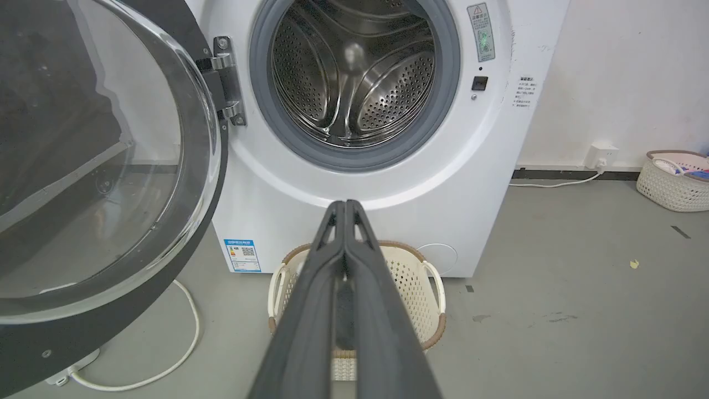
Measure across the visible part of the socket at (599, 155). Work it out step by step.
Physical size ≈ 11.0 cm
Endpoints: (589, 151), (614, 162)
Size in the image = √((614 - 589)² + (162 - 151)²) = 27 px
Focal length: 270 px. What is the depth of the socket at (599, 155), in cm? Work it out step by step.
Depth = focal length · physical size / size in the image = 270 · 11.0 / 27 = 110.0 cm
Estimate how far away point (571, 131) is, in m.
1.01
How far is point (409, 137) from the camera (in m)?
0.49
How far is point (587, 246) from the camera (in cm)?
79.5
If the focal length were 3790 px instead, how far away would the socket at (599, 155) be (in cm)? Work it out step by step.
Depth = focal length · physical size / size in the image = 3790 · 11.0 / 27 = 1544.1 cm
